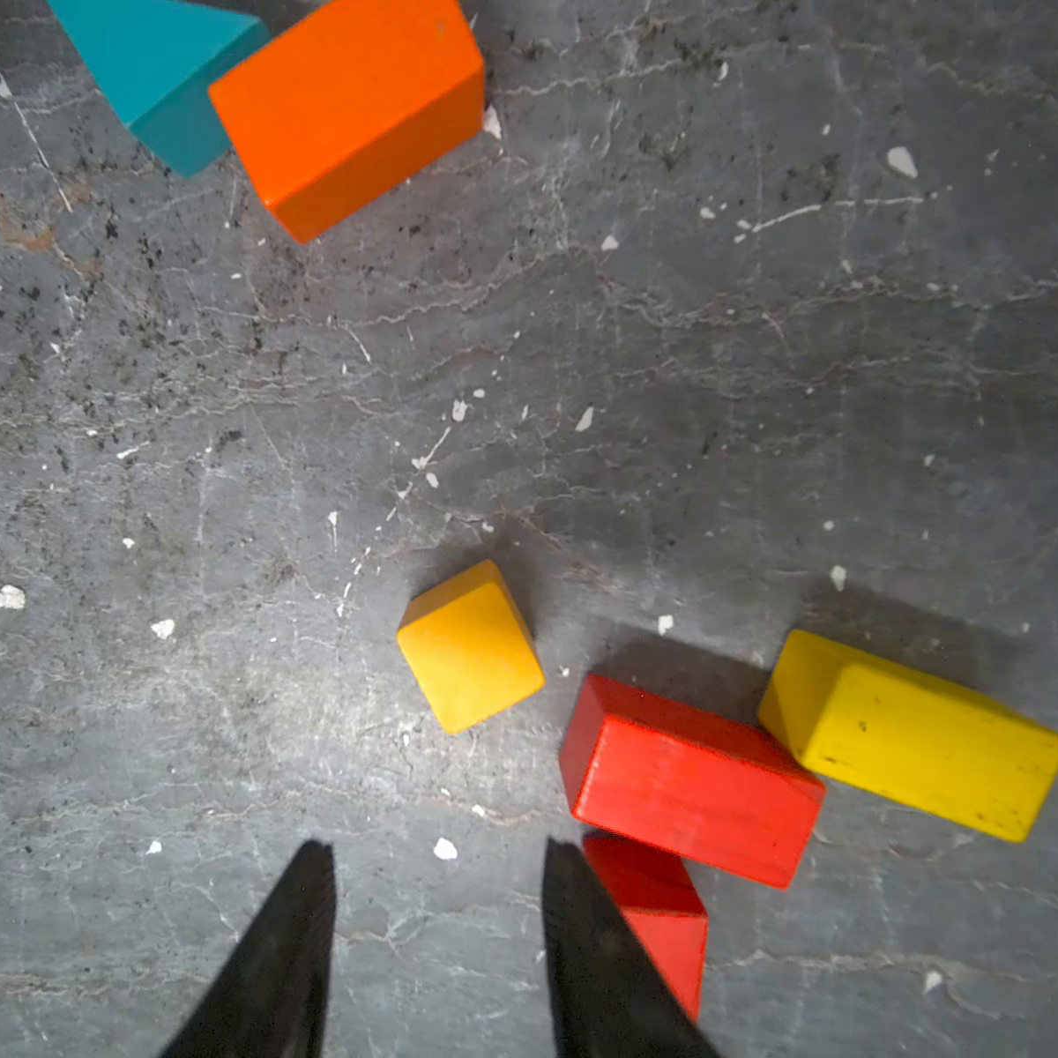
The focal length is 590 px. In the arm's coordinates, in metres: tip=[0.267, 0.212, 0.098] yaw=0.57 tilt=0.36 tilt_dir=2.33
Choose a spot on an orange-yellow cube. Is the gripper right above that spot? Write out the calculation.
Orange-yellow cube: pixel (470, 646)
Spot straight below the gripper: (471, 712)
Gap right in the image ~ 0.000 m
Gap up in the image ~ 0.017 m
Image right, in the arm's axes = (cos(yaw), sin(yaw)) = (cos(0.57), sin(0.57)) = (0.842, 0.540)
Image up, in the arm's axes = (-sin(yaw), cos(yaw)) = (-0.540, 0.842)
Move = gap right * image right + gap up * image up = 0.000 * (0.842, 0.540) + 0.017 * (-0.540, 0.842) = (-0.009, 0.014) m
Target = tip + move = (0.267, 0.212) + (-0.009, 0.014) = (0.258, 0.226) m
Distance to move = sqrt((-0.009)**2 + 0.014**2) = 0.017 m
Lined up (within 0.02 m)? 0.017 < 0.02, so yes
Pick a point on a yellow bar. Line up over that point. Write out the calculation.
Yellow bar: pixel (913, 733)
Spot straight below the gripper: (471, 712)
Gap right in the image ~ 0.113 m
Gap up in the image ~ -0.002 m
Image right, in the arm's axes = (cos(yaw), sin(yaw)) = (cos(0.57), sin(0.57)) = (0.842, 0.540)
Image up, in the arm's axes = (-sin(yaw), cos(yaw)) = (-0.540, 0.842)
Move = gap right * image right + gap up * image up = 0.113 * (0.842, 0.540) + (-0.002) * (-0.540, 0.842) = (0.096, 0.059) m
Target = tip + move = (0.267, 0.212) + (0.096, 0.059) = (0.363, 0.271) m
Distance to move = sqrt(0.096**2 + 0.059**2) = 0.113 m
Lined up before moving (within 0.02 m)? 0.113 >= 0.02, so no
